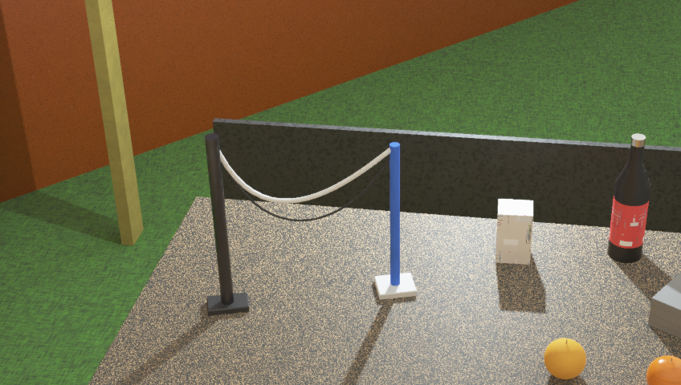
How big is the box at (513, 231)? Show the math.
Real size ≈ 14.5 cm
Endpoints: (512, 263), (516, 200)
Apparent size = √((516 - 512)² + (263 - 200)²) = 63 px
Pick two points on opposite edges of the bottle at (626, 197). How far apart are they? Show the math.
Real size ≈ 7.5 cm
Endpoints: (613, 196), (648, 200)
Apparent size = √((648 - 613)² + (200 - 196)²) = 35 px
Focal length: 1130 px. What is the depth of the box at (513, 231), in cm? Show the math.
Distance from the camera = focal length · real size / apparent size = 1130 · 14.5 / 63 = 260.1 cm
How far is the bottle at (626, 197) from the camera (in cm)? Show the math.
Distance from the camera = focal length · real size / apparent size = 1130 · 7.5 / 35 = 242.1 cm
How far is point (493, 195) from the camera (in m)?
2.925
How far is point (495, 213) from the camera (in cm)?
295.2
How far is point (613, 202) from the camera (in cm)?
249.4
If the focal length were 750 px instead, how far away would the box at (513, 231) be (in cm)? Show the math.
Distance from the camera = focal length · real size / apparent size = 750 · 14.5 / 63 = 172.6 cm
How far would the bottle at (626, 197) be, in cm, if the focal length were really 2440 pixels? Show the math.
Distance from the camera = focal length · real size / apparent size = 2440 · 7.5 / 35 = 522.9 cm
